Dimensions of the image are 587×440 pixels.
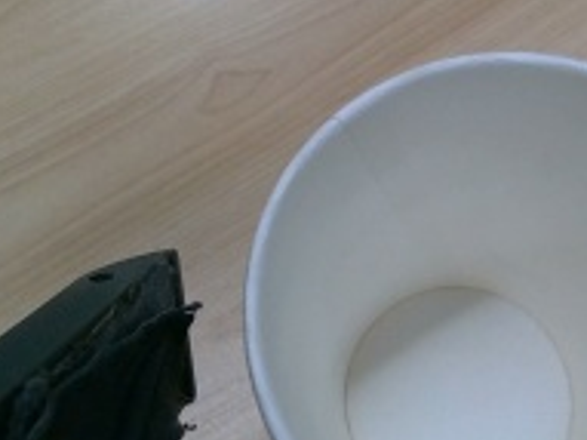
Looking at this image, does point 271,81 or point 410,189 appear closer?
point 410,189

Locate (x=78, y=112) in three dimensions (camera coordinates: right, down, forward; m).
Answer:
(-0.056, -0.028, 0.197)

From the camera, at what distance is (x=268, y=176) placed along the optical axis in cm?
18.3

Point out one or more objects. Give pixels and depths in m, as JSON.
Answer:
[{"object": "cup", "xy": [523, 281], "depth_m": 0.145}]

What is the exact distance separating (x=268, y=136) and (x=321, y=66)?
0.03 meters

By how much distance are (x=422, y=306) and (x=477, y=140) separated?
2.52 inches

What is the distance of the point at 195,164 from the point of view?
0.19 meters

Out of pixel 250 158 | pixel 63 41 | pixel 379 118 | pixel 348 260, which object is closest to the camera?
pixel 379 118

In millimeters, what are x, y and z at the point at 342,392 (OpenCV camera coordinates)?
(11, 40, 153)

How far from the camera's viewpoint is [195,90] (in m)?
0.20

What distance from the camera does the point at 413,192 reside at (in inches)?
4.73

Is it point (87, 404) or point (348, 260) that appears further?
point (348, 260)

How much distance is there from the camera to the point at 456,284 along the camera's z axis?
0.532 ft

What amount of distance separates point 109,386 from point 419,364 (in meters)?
0.10

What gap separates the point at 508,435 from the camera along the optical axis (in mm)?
146

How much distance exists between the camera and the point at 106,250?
0.18m

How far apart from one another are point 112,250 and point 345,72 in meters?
0.08

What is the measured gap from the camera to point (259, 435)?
15.4cm
